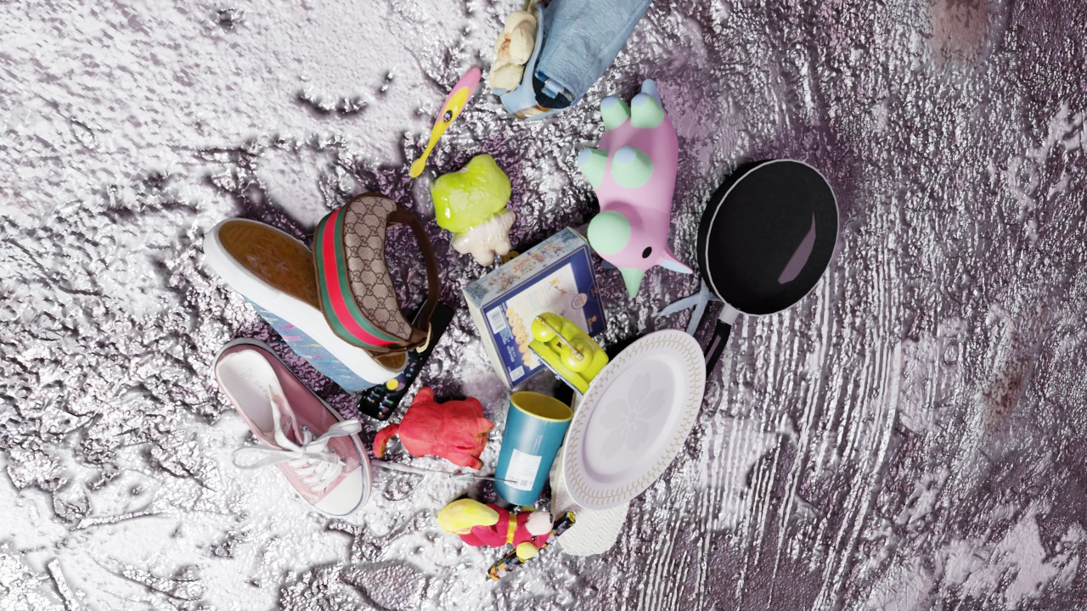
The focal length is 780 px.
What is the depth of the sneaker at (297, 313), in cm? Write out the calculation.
Opposite edges: (222, 220), (385, 382)
Real size across the view ≈ 23.4 cm
Apparent size = sqrt((385 - 222)^2 + (382 - 220)^2) = 230 px
Distance from the camera = focal length * real size / apparent size = 780 * 23.4 / 230 = 79.4 cm
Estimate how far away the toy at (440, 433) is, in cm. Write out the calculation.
Opposite edges: (377, 431), (485, 445)
Real size across the view ≈ 12.2 cm
Apparent size = sqrt((485 - 377)^2 + (445 - 431)^2) = 109 px
Distance from the camera = focal length * real size / apparent size = 780 * 12.2 / 109 = 87.3 cm
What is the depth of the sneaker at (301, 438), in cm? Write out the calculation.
Opposite edges: (213, 370), (367, 499)
Real size across the view ≈ 20.9 cm
Apparent size = sqrt((367 - 213)^2 + (499 - 370)^2) = 201 px
Distance from the camera = focal length * real size / apparent size = 780 * 20.9 / 201 = 81.1 cm
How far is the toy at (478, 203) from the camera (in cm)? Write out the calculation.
Opposite edges: (455, 171), (504, 255)
Real size across the view ≈ 10.6 cm
Apparent size = sqrt((504 - 455)^2 + (255 - 171)^2) = 97 px
Distance from the camera = focal length * real size / apparent size = 780 * 10.6 / 97 = 85.2 cm
